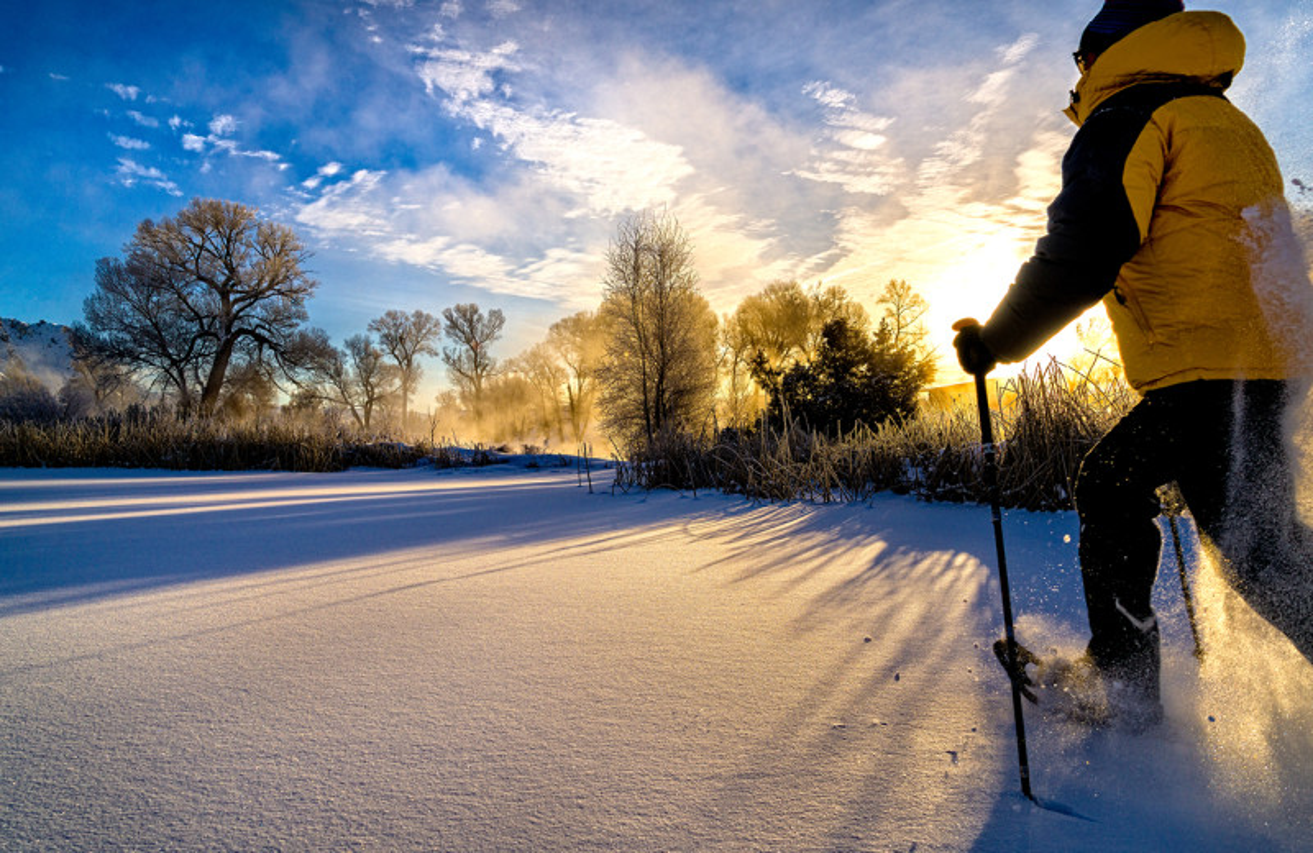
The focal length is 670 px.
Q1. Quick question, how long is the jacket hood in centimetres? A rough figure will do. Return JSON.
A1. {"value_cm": 41}

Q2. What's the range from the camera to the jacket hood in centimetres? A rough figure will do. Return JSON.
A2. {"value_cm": 154}

